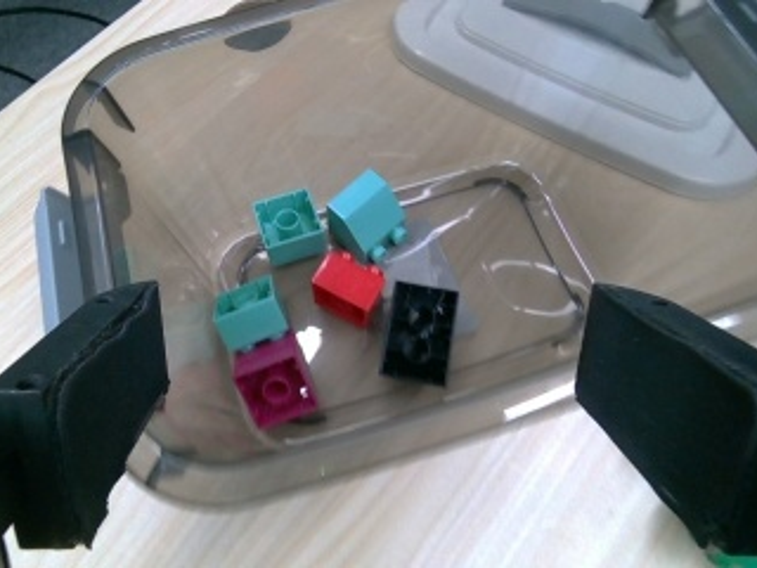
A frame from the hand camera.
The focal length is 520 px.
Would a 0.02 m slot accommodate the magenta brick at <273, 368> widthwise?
no
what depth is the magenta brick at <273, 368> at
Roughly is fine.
Depth: 0.24 m.
